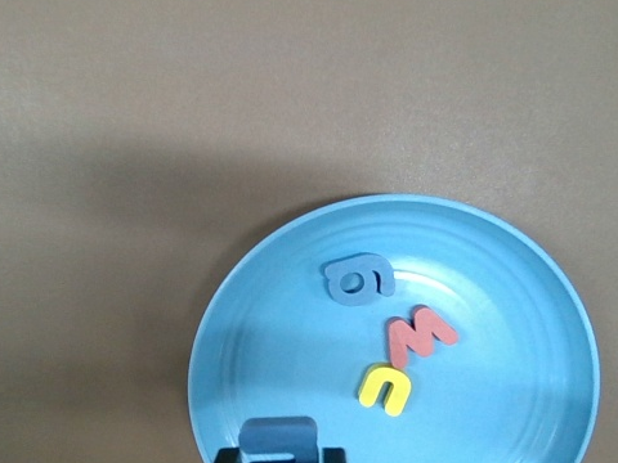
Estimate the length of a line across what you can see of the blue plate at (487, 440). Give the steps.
Real size ~ 18.8 cm
Edges: (213, 297), (595, 414)
Apparent size = sqrt((595 - 213)**2 + (414 - 297)**2) = 400 px
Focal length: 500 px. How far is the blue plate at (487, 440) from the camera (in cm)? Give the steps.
Depth = focal length * real size / apparent size = 500 * 18.8 / 400 = 23.5 cm
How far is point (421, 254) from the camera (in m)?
0.243
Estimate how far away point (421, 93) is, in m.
0.233
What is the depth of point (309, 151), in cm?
24.0
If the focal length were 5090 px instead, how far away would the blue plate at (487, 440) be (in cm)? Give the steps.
Depth = focal length * real size / apparent size = 5090 * 18.8 / 400 = 239.2 cm
